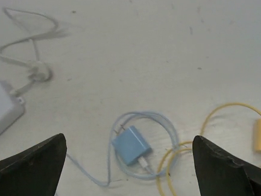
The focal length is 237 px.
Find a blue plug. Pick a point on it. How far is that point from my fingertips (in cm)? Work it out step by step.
Where the fingertips would meet: at (128, 141), depth: about 14.9 cm
Blue plug: at (131, 145), depth: about 33.3 cm
Ahead = object depth - fingertip depth = 33.3 - 14.9 = 18.4 cm
Right of the fingertips: about -0.4 cm
Down from the fingertips: about 2.6 cm
Total distance = sqrt(ahead^2 + right^2 + down^2) = sqrt(18.4^2 + (-0.4)^2 + 2.6^2) = 18.6 cm
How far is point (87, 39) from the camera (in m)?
0.429
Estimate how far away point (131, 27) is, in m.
0.413
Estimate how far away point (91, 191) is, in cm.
35.9
